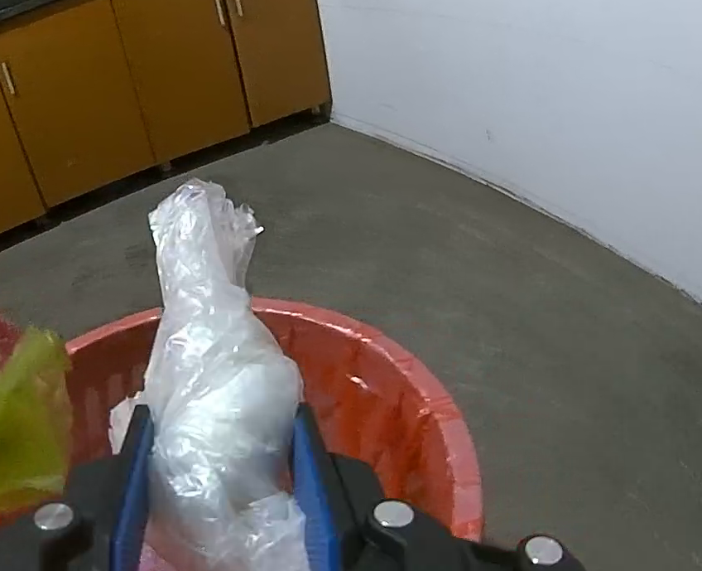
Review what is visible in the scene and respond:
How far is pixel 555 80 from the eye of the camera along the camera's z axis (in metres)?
1.120

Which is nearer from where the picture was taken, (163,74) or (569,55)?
(569,55)

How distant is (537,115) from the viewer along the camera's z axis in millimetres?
1219

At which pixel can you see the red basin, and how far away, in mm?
[435,411], 250 mm

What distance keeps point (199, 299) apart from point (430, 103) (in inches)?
60.82

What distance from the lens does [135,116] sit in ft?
4.961

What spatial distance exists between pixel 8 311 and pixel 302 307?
1.224m

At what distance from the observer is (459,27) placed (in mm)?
1277

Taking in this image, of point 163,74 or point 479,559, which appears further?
point 163,74

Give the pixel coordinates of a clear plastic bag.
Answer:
(219, 411)

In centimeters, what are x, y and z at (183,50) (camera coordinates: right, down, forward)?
(-52.1, -79.4, 150.3)

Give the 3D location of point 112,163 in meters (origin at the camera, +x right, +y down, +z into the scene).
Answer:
(-0.787, -0.420, 1.541)

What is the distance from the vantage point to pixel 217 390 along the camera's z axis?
4.22 inches

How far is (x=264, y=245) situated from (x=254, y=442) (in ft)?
4.058

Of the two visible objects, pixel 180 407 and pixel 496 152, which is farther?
pixel 496 152

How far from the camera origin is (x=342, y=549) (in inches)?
2.90

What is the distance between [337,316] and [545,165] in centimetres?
115.6

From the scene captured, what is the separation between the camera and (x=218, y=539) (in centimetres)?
9.1

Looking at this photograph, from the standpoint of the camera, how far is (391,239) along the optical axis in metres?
1.297
